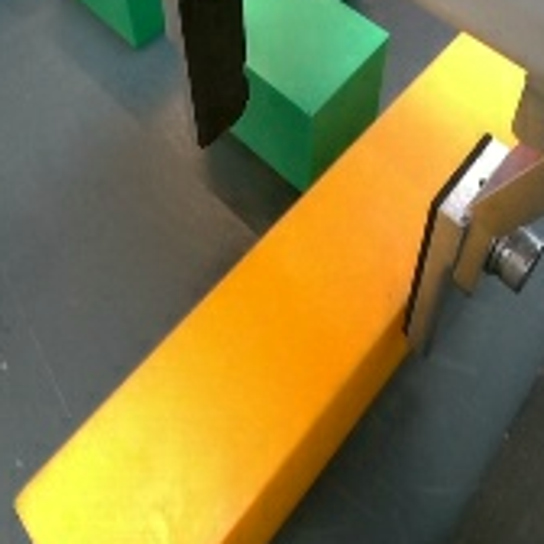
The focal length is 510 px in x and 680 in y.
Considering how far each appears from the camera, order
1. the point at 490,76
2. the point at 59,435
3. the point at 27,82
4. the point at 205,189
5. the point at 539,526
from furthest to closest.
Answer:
the point at 27,82 → the point at 205,189 → the point at 490,76 → the point at 59,435 → the point at 539,526

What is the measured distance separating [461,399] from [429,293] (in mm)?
47

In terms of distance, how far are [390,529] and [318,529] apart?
2.0 centimetres

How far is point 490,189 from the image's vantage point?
0.329 ft

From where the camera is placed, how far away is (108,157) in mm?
204

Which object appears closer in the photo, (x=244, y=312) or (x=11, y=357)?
(x=244, y=312)

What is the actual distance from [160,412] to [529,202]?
0.087 meters

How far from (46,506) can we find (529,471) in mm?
116

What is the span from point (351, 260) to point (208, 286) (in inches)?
2.38

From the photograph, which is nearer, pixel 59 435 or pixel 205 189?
pixel 59 435

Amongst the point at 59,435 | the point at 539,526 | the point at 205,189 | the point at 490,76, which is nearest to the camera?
the point at 539,526

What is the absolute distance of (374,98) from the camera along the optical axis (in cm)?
19.9

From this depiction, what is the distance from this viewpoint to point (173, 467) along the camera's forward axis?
0.112 m

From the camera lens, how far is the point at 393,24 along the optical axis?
0.788 feet

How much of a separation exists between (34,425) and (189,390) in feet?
0.204

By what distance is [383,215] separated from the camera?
0.476 feet

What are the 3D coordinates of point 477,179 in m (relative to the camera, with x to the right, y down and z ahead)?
(0.045, -0.015, 0.109)

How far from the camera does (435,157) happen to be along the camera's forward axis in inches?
6.26

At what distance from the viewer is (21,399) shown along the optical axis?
0.158m

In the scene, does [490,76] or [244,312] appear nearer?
[244,312]

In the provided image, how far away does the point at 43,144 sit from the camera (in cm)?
20.8

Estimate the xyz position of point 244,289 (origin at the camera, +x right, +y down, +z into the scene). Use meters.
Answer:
(-0.007, 0.004, 0.132)

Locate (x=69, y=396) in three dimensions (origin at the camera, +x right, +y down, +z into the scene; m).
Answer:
(-0.063, 0.029, 0.158)
